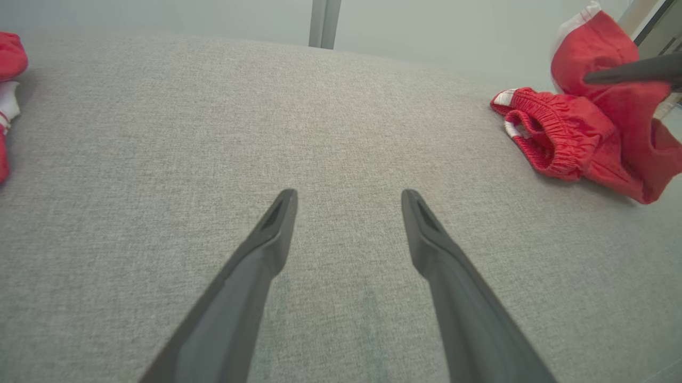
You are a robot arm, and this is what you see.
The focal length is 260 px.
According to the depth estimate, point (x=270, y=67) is 292 mm from the camera.
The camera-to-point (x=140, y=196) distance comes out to 150 mm.
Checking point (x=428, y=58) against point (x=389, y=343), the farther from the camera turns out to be point (x=428, y=58).
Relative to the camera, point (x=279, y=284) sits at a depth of 137 mm.
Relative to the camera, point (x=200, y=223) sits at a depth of 148 mm.
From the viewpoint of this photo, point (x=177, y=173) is 166 mm away.
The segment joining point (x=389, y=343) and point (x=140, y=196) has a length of 163 mm.
